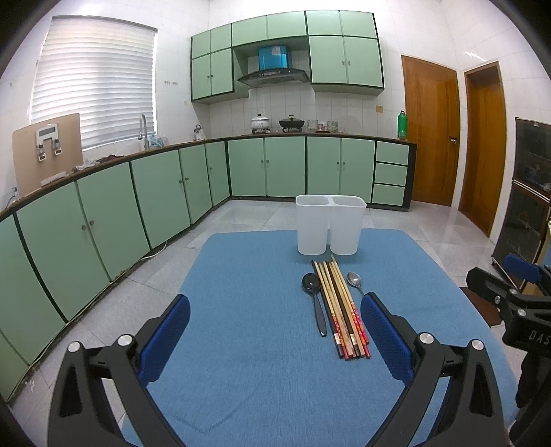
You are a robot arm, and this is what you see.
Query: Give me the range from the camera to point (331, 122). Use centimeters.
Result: Point (331, 122) appears at a camera distance of 192.5 cm.
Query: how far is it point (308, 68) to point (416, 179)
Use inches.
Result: Point (416, 179) lies at a distance from point (308, 68) of about 78.2 in.
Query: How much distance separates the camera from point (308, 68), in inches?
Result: The range from the camera to point (308, 68) is 79.2 in.
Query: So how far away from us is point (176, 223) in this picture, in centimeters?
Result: The estimated depth of point (176, 223) from the camera is 161.0 cm.
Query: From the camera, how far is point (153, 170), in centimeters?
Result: Looking through the camera, point (153, 170) is about 129.9 cm away.
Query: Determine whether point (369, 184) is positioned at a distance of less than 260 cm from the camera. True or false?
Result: True
